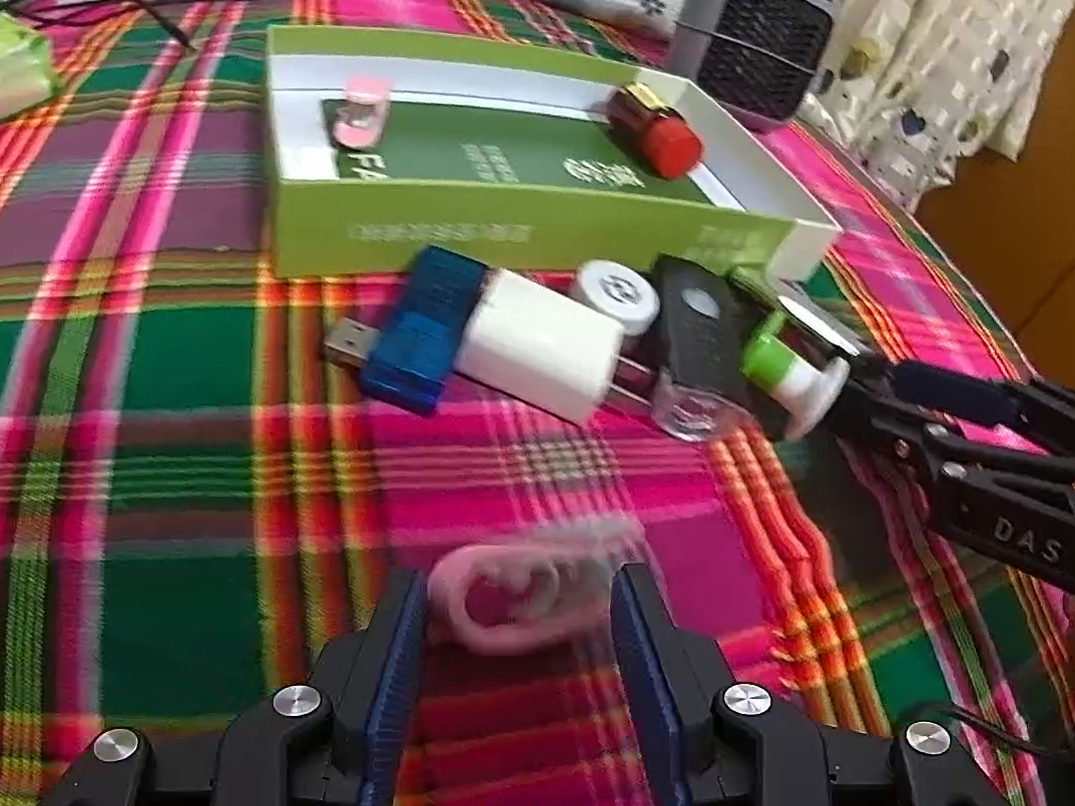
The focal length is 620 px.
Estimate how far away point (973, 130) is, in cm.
76.1
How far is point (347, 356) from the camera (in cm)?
15.6
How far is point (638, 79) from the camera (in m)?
0.31
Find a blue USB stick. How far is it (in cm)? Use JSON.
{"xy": [415, 334], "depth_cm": 15.7}
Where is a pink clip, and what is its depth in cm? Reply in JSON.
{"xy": [526, 595], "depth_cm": 13.7}
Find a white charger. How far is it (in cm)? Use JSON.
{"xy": [540, 342], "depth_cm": 16.3}
